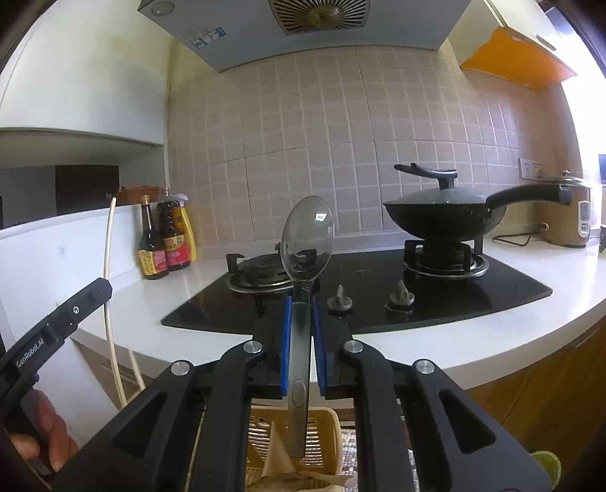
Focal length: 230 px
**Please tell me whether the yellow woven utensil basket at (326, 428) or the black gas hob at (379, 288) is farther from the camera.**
It's the black gas hob.

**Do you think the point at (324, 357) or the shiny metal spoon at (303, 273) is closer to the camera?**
Pretty sure it's the point at (324, 357).

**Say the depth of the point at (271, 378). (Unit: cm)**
The point at (271, 378) sits about 6.9 centimeters away.

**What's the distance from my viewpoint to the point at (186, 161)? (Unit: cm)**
Roughly 81.5 centimeters from the viewpoint.

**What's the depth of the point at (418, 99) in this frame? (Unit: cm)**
Maybe 63.5 centimeters.

